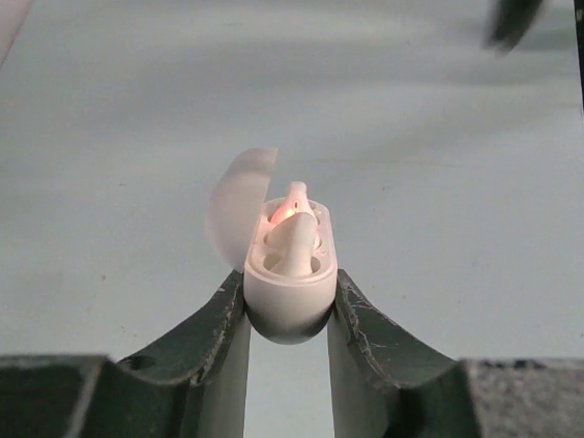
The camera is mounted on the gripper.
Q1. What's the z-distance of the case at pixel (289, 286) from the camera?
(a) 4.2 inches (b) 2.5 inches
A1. a

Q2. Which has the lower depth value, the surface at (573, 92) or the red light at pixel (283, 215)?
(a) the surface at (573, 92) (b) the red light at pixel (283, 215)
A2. b

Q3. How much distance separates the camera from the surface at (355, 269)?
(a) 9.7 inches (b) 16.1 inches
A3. b

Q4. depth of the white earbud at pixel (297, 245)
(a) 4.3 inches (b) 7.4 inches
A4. a

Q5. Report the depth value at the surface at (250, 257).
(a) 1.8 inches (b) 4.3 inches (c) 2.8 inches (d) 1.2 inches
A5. b

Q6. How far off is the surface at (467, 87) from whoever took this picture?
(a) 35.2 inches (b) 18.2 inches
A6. b

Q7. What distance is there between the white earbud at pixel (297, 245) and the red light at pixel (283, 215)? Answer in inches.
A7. 0.4 inches

